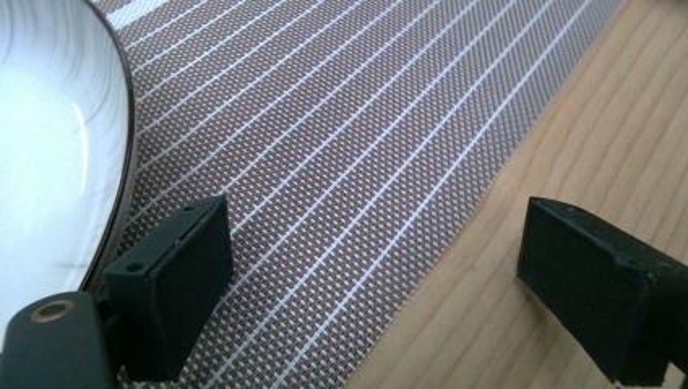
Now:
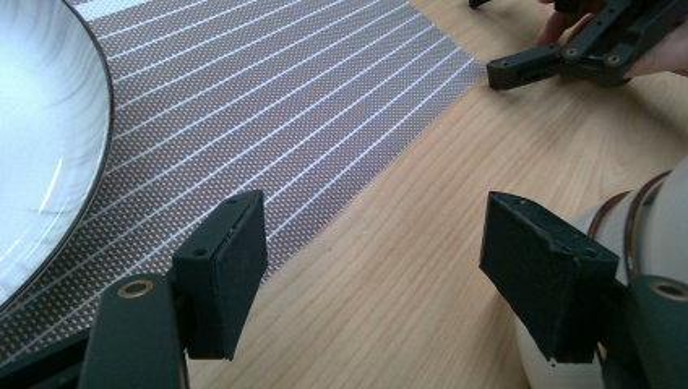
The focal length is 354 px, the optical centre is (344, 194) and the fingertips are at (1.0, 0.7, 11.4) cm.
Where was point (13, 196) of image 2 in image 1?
[37, 251]
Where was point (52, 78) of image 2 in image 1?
[76, 100]
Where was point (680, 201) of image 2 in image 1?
out of view
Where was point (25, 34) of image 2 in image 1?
[49, 50]
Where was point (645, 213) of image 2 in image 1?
out of view
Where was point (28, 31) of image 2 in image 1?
[51, 46]
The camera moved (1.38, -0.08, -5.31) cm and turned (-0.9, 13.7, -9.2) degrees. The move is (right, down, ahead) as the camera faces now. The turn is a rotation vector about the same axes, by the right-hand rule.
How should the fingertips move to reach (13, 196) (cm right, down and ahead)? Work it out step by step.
Match in image 1: (37, 251)
Lens distortion: small
Without the rotation = (37, 251) rotated by (0.9, -13.7, 9.2) degrees = (-161, 189)
Disparity in x = -161 - 13 = -174 px
Pixels from centre = -161 - 344 = -505 px
Depth = (focal length * move right - pixels from centre * move ahead) / disparity = (354 * 1.38 - (-505) * (-5.31)) / (-174) = (488.52 - 2681.55) / (-174) = -2193.03 / (-174) = 12.6 cm
Right of the camera = (x - centre x) * depth / focal length = (13 - 344) * 12.6 / 354 = -11.8 cm
Down from the camera = (y - centre y) * depth / focal length = (196 - 194) * 12.6 / 354 = 0.1 cm
From the fingertips = (right, down, depth) - fingertips = (-11.8, 0.1, 12.6) - (1.0, 0.7, 11.4) = (-12.8, -0.6, 1.2) cm
Between the fingers? no
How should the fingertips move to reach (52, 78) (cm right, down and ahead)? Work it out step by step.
Match in image 1: (76, 100)
Lens distortion: small
Without the rotation = (76, 100) rotated by (0.9, -13.7, 9.2) degrees = (-66, 9)
Disparity in x = -66 - 52 = -118 px
Pixels from centre = -66 - 344 = -410 px
Depth = (focal length * move right - pixels from centre * move ahead) / disparity = (354 * 1.38 - (-410) * (-5.31)) / (-118) = (488.52 - 2177.1) / (-118) = -1688.58 / (-118) = 14.3 cm
Right of the camera: about -11.9 cm
Down from the camera: about -4.8 cm
From the fingertips = (right, down, depth) - fingertips = (-11.9, -4.8, 14.3) - (1.0, 0.7, 11.4) = (-12.9, -5.5, 2.9) cm
Between the fingers? no
